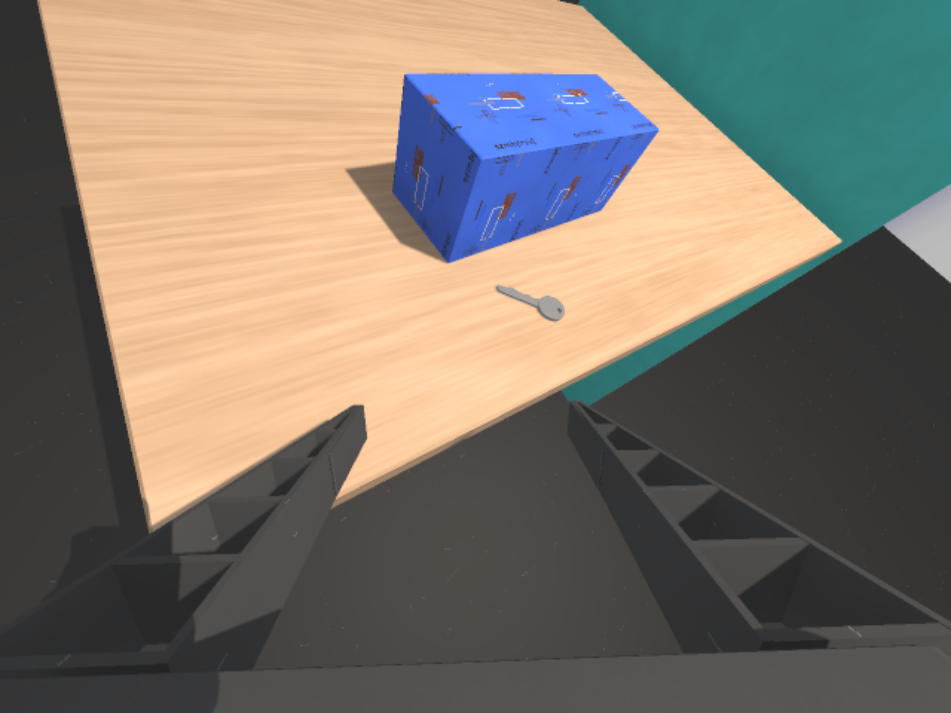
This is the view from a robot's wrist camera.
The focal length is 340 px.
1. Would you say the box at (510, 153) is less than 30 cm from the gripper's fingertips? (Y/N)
Y.
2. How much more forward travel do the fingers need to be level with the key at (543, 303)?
It's 11.1 cm.
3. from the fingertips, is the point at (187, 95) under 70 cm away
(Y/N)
Y.
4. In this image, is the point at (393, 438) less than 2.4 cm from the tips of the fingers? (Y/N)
N.
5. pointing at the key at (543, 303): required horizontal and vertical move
Move the gripper 5.6 cm right and 3.5 cm up.
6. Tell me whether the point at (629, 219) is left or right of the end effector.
Should be right.
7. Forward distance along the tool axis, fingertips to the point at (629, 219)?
About 23.3 cm along the axis.
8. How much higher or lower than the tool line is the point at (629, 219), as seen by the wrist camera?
Around 10.3 cm up, I think.
